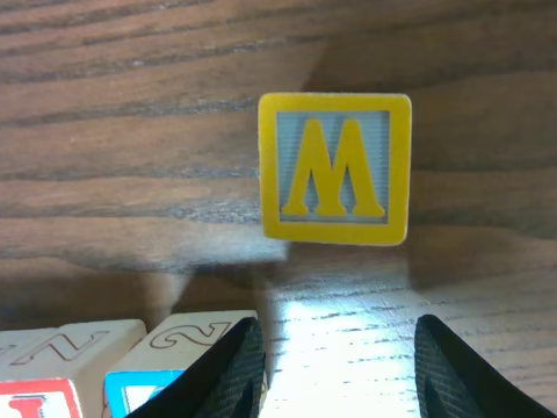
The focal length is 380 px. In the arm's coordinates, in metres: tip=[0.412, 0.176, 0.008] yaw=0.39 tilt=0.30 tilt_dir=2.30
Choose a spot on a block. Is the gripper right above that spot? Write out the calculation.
Block: at (333, 137)
Going straight down, the gripper lands at: (340, 313)
Error right in the picture: about 0.002 m
Error up in the picture: about 0.051 m
Picture right, in the arm's axes = (cos(yaw), sin(yaw)) = (cos(0.39), sin(0.39)) = (0.925, 0.380)
Picture up, in the arm's axes = (-sin(yaw), cos(yaw)) = (-0.380, 0.925)
Move = error right * picture right + error up * picture up = 0.002 * (0.925, 0.380) + 0.051 * (-0.380, 0.925) = (-0.018, 0.048) m
Goal = tip + move = (0.412, 0.176) + (-0.018, 0.048) = (0.394, 0.224) m
Distance to move = sqrt((-0.018)^2 + 0.048^2) = 0.051 m
Lined up (within 0.02 m)? 0.051 >= 0.02, so no
